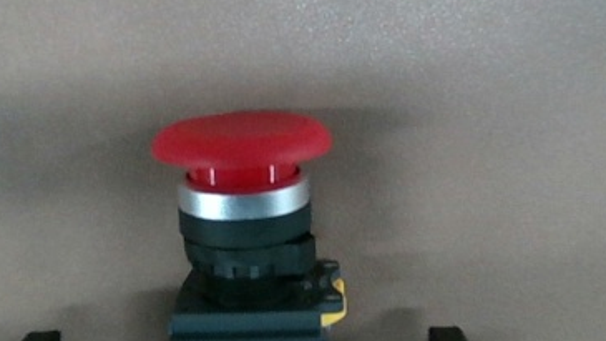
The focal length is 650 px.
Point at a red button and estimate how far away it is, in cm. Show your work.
Location: (234, 152)
Edges: (153, 152), (326, 152)
Span in pixels = 326 − 153 = 173 px
True span ≈ 3.9 cm
Depth = focal length × true span ÷ span in pixels = 650 × 3.9 ÷ 173 = 14.7 cm
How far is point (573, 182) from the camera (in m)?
0.16
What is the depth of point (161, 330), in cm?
16.7
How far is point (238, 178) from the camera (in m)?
0.14
